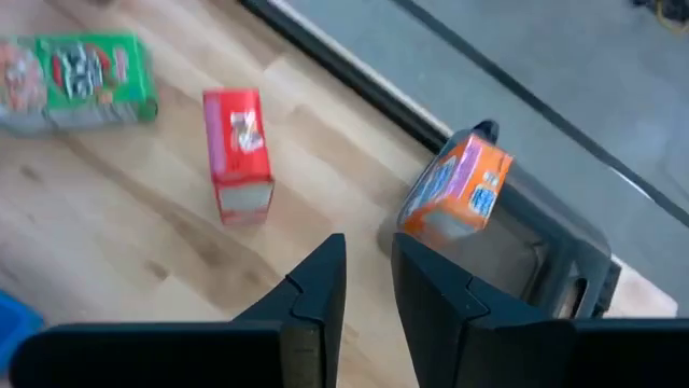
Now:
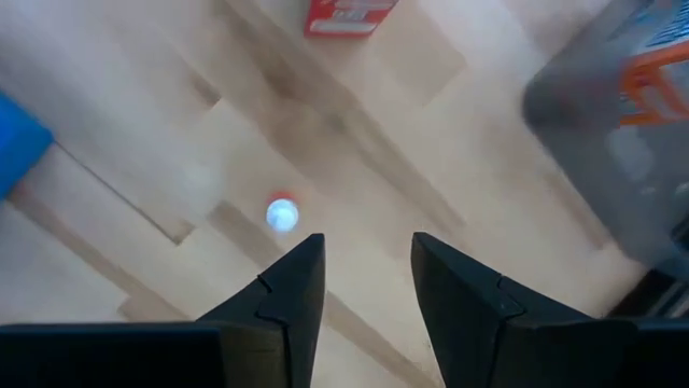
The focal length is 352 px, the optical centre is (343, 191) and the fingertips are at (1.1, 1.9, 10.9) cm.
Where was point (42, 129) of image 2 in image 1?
[37, 318]
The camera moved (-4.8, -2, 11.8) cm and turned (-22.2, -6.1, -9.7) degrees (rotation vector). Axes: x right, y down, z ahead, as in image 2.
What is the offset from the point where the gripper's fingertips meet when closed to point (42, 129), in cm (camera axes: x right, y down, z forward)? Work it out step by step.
In image 1: (37, 318)
Lens distortion: small
Without the rotation = (37, 318) rotated by (22.2, 6.1, 9.7) degrees = (102, 129)
Disparity in x = 102 − 42 = 60 px
Pixels from centre = 102 − 343 = -241 px
Depth = (focal length × move right − pixels from centre × move ahead) / disparity = (352 × (-4.8) − (-241) × 11.8) / 60 = (-1689.6 − (-2843.8)) / 60 = 1154.2 / 60 = 19.2 cm
Right of the camera ≈ -16.7 cm
Down from the camera ≈ -3.4 cm
Offset = (right, down, depth) − fingertips = (-16.7, -3.4, 19.2) − (1.1, 1.9, 10.9) = (-17.8, -5.3, 8.3) cm
Between the fingers? no
